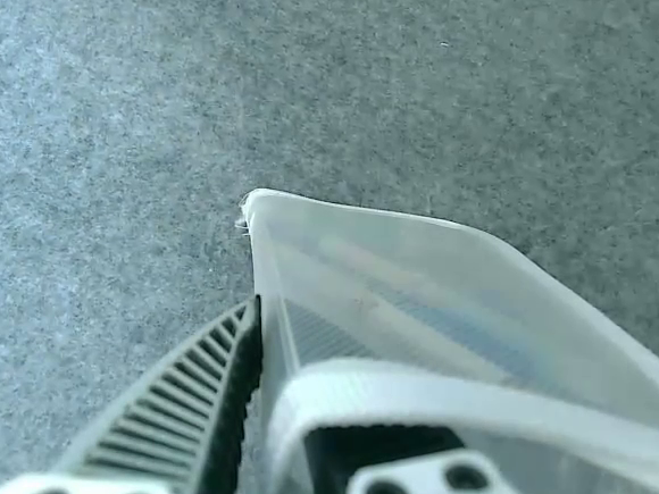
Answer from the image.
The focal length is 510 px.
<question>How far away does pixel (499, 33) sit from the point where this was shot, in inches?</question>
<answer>14.3 inches, roughly.</answer>
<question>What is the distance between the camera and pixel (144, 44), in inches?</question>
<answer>About 13.1 inches from the camera.</answer>
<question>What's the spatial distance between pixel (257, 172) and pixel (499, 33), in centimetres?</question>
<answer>About 19.9 centimetres apart.</answer>
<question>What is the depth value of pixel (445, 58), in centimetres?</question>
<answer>Estimated at 35.3 centimetres.</answer>
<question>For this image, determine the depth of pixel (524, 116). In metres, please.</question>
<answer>That's 0.344 metres.</answer>
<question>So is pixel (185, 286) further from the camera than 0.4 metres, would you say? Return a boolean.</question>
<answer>false</answer>
